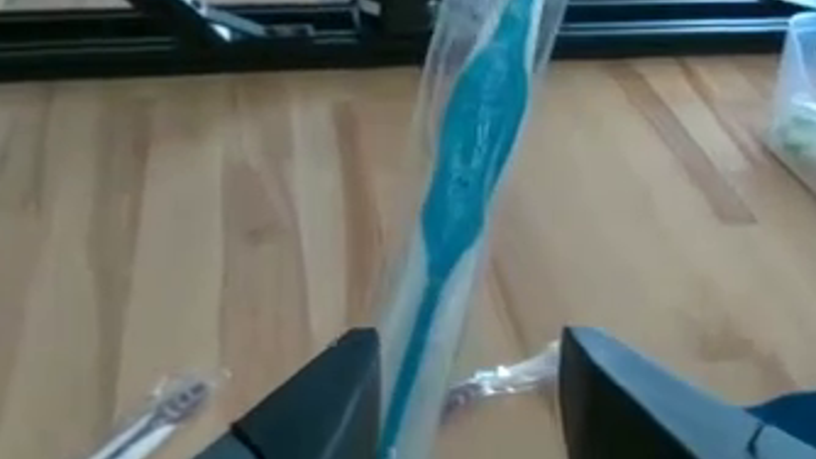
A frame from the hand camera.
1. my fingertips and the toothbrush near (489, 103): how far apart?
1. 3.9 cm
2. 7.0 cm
1. 3.9 cm
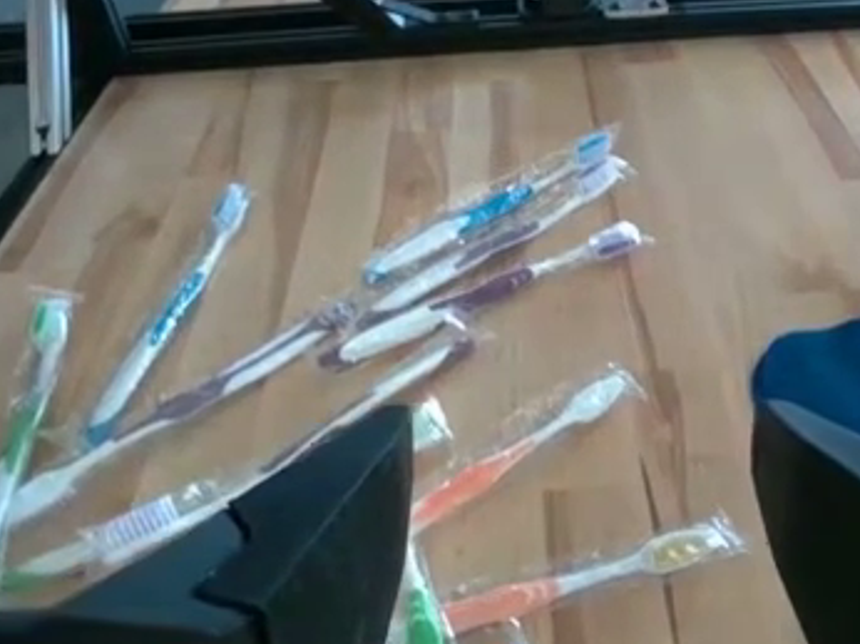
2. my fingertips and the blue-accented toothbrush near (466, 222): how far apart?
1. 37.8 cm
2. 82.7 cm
1. 37.8 cm
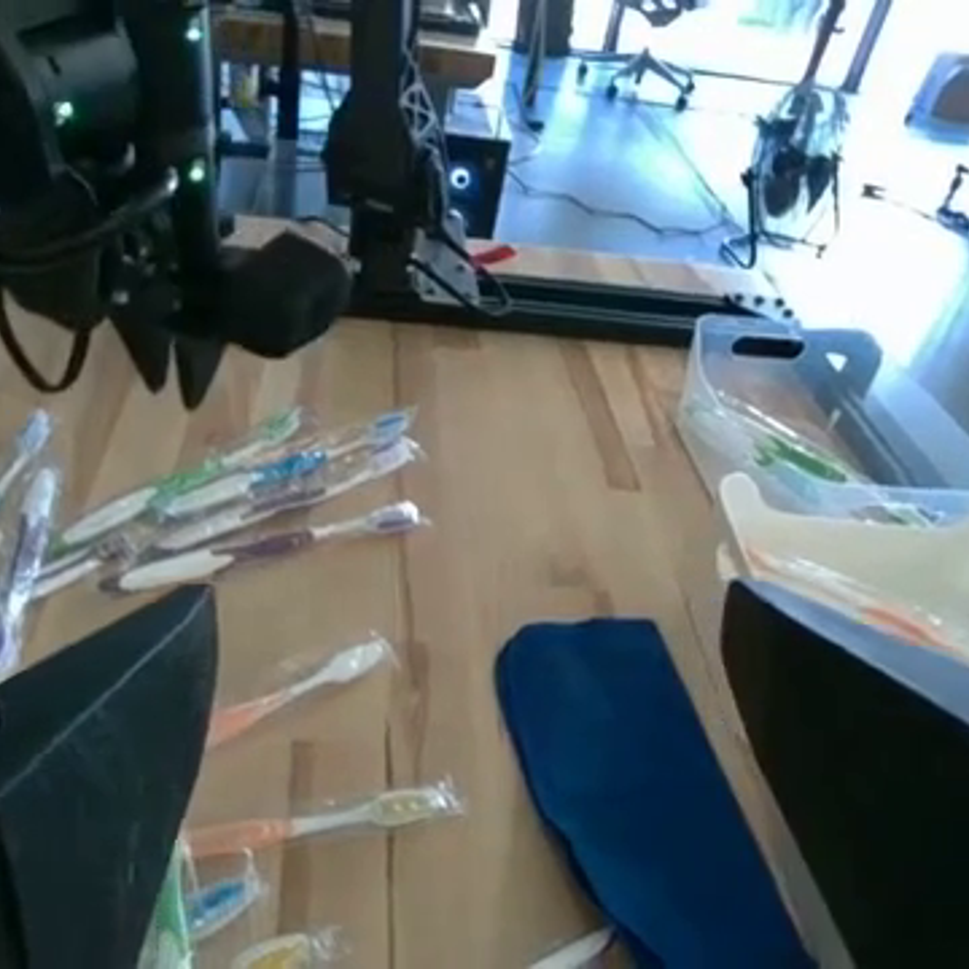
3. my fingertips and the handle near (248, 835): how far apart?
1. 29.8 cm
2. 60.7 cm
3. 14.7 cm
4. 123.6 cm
1. 29.8 cm
